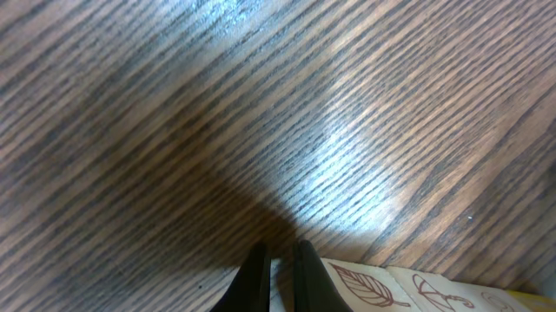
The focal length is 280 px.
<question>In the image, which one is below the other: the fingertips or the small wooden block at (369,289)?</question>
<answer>the small wooden block at (369,289)</answer>
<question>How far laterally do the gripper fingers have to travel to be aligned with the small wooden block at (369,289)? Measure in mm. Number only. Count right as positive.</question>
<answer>31</answer>
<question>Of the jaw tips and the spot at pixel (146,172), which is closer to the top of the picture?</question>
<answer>the spot at pixel (146,172)</answer>
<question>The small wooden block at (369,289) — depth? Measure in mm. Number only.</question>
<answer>91</answer>
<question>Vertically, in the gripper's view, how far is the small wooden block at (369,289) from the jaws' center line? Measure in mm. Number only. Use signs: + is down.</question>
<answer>7</answer>
